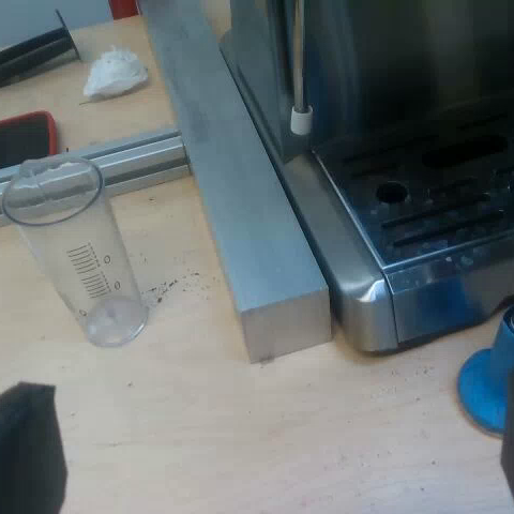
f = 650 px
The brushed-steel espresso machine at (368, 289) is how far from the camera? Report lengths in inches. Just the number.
13.8
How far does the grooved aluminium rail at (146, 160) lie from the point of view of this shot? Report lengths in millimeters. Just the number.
493
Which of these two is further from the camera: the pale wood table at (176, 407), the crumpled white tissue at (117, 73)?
crumpled white tissue
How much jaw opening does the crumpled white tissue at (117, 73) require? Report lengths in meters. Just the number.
0.039
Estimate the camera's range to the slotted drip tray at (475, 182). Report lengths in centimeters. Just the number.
39.0
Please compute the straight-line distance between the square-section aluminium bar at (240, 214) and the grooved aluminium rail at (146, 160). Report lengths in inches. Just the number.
4.9
